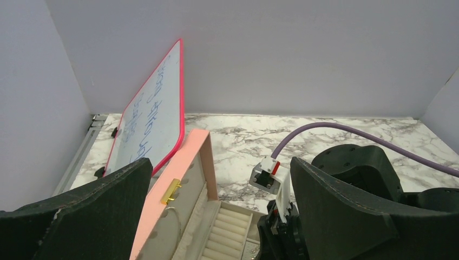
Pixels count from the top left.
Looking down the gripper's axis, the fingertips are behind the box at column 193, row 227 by 40 millimetres.
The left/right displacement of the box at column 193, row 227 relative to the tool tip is 52 millimetres left.
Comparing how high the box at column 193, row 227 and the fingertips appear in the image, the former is lower.
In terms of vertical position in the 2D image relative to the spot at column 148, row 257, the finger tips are further up.
